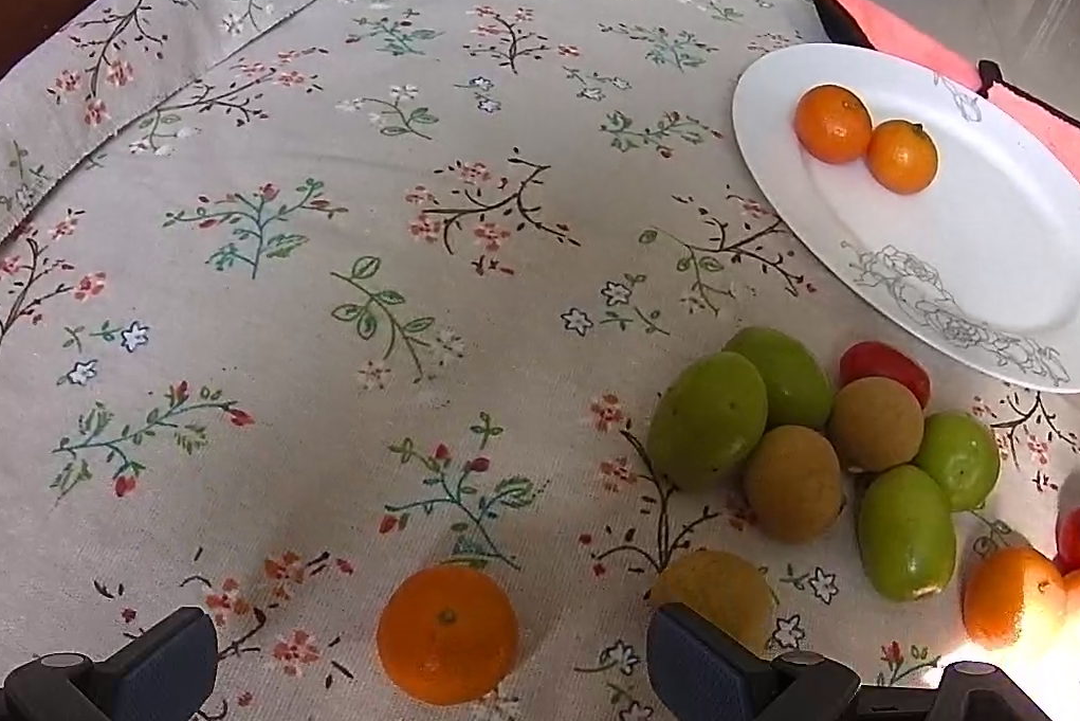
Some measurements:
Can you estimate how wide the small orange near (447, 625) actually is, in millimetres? I'd put it at 29 mm.
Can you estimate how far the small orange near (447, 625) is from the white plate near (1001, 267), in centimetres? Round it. It's about 27 cm.
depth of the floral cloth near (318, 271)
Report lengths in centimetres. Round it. That's 23 cm.
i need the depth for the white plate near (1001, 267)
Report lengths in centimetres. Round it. 26 cm.
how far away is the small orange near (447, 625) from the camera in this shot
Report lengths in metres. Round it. I'd estimate 0.15 m.
